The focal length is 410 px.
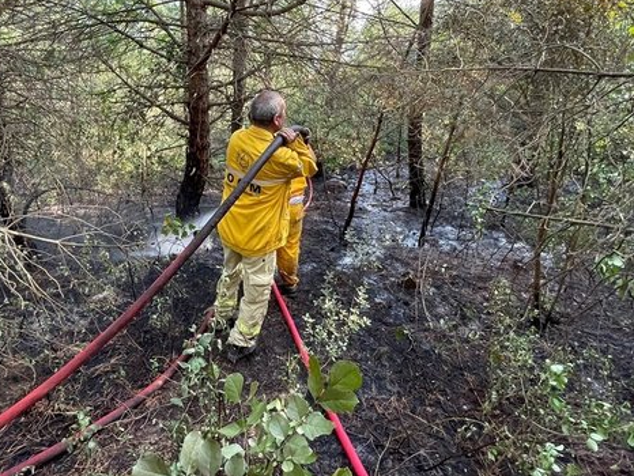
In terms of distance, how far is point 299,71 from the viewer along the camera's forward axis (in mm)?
4715

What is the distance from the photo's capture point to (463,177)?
5498mm

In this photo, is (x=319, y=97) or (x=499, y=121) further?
(x=319, y=97)

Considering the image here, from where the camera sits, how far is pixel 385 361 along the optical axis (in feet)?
11.9

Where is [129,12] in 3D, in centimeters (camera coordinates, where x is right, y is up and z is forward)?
(-204, 245, 395)

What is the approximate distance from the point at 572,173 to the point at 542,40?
3.73ft

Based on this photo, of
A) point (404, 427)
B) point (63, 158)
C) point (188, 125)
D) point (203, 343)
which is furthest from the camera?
point (188, 125)

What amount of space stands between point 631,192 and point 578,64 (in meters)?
1.16

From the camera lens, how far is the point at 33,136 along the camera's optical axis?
12.4ft

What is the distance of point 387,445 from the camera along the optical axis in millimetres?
2793

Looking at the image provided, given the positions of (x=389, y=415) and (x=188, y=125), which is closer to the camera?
(x=389, y=415)

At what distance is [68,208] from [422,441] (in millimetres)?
3321

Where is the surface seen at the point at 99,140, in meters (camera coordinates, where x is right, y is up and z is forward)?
(-2.68, 1.20, 4.61)

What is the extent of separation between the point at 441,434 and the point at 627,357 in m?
2.01

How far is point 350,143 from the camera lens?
6.90 metres

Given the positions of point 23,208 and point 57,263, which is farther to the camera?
point 57,263

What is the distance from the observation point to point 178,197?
18.4 feet

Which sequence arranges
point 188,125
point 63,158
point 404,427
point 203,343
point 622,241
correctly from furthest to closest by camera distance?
point 188,125, point 63,158, point 404,427, point 622,241, point 203,343

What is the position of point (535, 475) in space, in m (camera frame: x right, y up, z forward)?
(0.91, -1.00, 2.04)

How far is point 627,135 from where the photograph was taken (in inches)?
126

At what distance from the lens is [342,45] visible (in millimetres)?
4437

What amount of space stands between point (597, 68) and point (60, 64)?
4.51m

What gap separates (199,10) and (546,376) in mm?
4299
